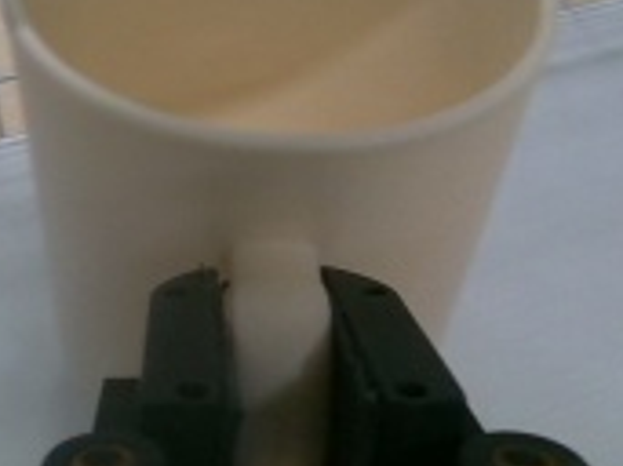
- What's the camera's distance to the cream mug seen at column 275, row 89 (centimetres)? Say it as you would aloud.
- nineteen centimetres
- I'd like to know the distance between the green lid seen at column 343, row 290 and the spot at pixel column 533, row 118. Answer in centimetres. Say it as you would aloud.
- green lid not visible
